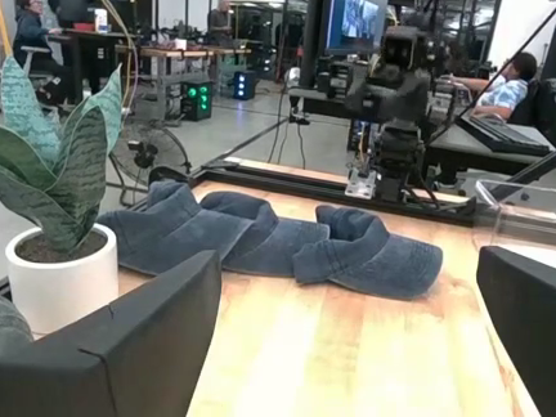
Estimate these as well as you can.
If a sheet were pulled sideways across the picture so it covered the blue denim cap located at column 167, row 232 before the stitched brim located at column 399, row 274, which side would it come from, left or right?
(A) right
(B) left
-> (B)
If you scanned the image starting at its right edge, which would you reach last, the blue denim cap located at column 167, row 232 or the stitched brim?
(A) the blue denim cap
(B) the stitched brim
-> (A)
